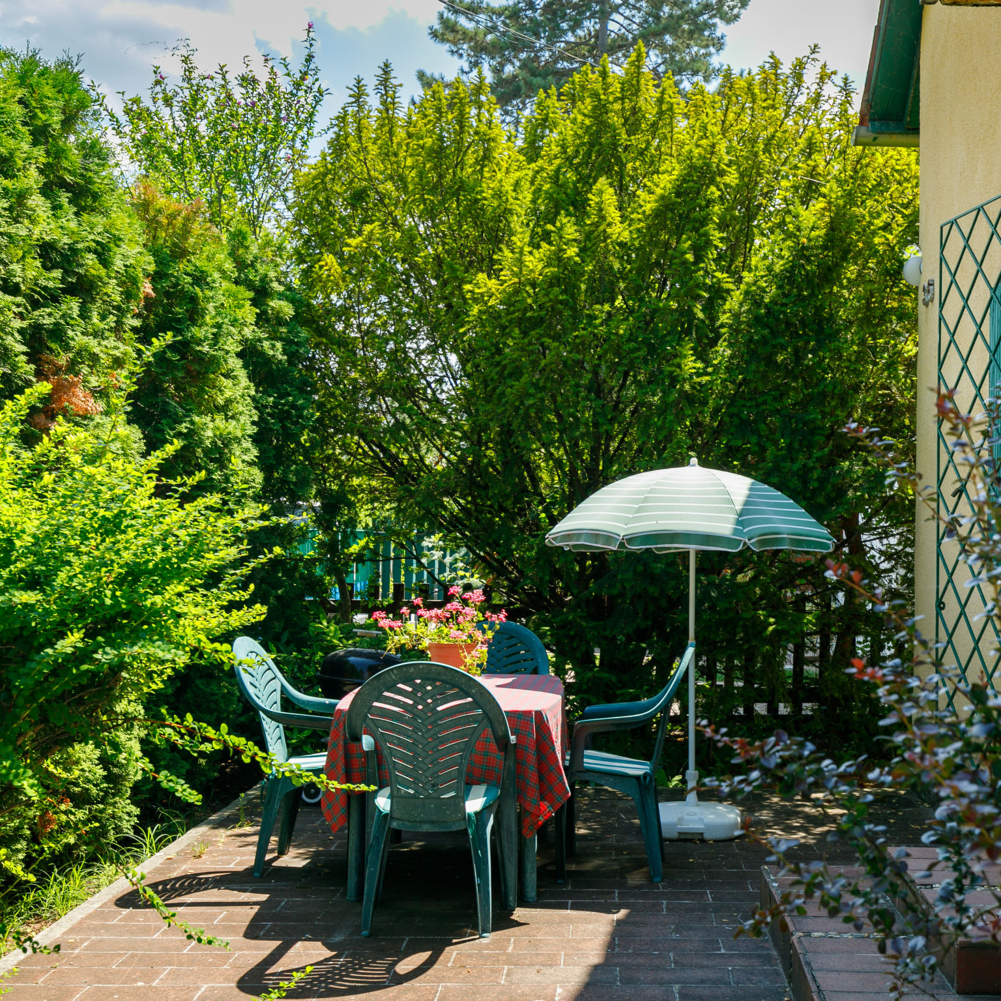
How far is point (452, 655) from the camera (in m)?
6.551
